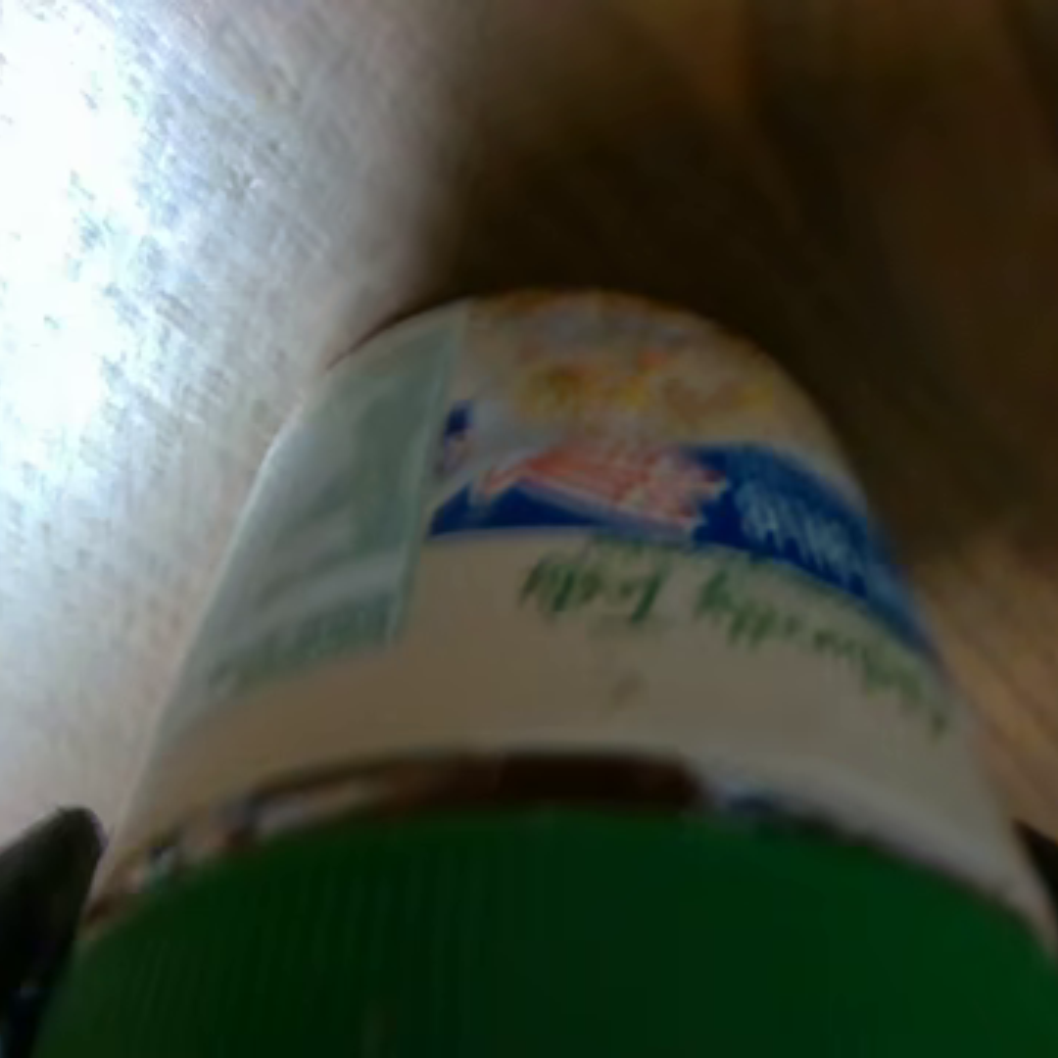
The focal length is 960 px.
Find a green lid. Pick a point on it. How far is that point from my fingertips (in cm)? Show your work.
Where the fingertips would meet: at (480, 875), depth ≈ 9.5 cm
Green lid: at (533, 936), depth ≈ 4.5 cm
Ahead = object depth - fingertip depth = 4.5 - 9.5 = -5.0 cm
Right of the fingertips ≈ 0.3 cm
Down from the fingertips ≈ -1.6 cm
Total distance = sqrt(ahead^2 + right^2 + down^2) = sqrt((-5.0)^2 + 0.3^2 + (-1.6)^2) = 5.3 cm
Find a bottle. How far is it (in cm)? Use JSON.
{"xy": [565, 809], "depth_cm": 4.8}
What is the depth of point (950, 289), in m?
0.091
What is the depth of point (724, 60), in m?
0.080
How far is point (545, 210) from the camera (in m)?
0.089
